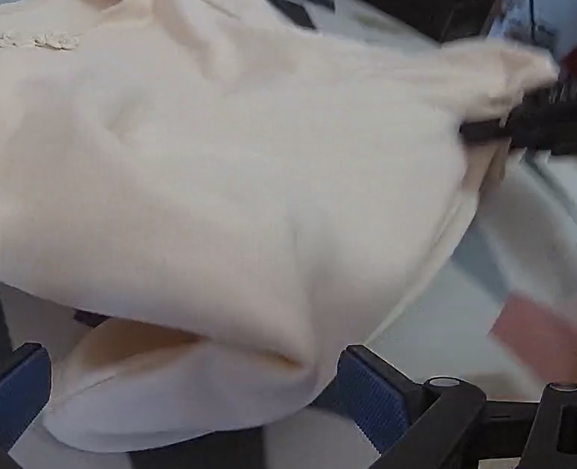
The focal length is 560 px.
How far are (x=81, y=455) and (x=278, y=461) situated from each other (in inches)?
2.94

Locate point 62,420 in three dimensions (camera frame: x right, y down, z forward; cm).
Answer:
(-7.6, 6.5, 17.1)

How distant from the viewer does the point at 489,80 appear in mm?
458

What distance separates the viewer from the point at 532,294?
337mm

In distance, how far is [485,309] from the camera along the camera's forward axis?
0.32m

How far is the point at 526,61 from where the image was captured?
0.47 meters

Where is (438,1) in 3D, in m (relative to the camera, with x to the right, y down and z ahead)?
(0.207, -0.300, 0.663)

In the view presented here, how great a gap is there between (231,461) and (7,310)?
4.29 inches

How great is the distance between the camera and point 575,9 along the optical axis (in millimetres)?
2643

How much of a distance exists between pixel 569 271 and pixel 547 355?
0.09 m

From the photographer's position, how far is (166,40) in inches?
15.92

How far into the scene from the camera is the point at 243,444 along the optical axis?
0.20m

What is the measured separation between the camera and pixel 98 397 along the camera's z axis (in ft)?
0.57

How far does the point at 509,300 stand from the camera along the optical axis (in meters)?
0.33

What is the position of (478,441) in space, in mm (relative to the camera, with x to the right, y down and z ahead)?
(35, 36, 89)
